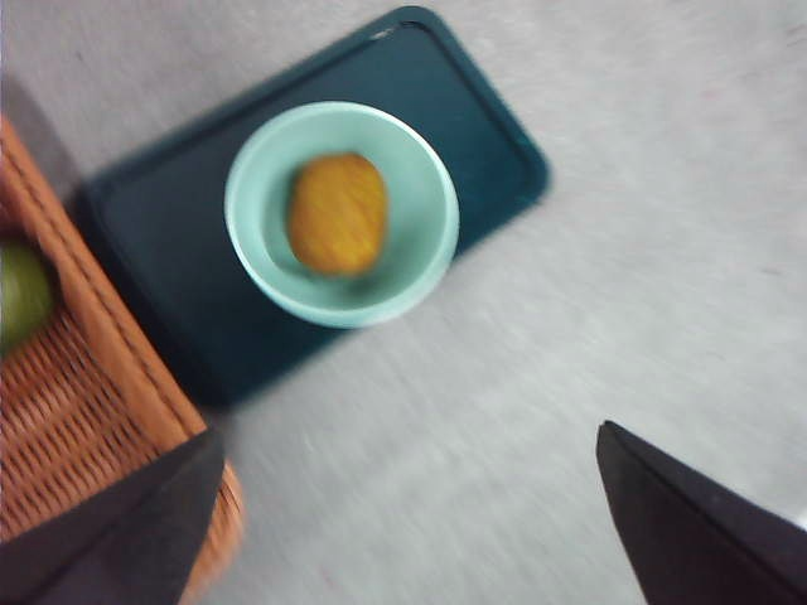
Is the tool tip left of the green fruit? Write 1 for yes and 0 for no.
0

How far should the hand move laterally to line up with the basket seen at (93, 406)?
Left: 17.8cm

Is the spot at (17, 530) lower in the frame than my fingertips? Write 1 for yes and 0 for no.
1

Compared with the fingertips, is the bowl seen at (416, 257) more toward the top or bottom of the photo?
Top

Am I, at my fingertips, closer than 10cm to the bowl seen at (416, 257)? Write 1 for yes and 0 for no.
0

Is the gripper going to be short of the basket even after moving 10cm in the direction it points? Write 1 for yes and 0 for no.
1

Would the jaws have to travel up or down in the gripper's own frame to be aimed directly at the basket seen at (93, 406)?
Down

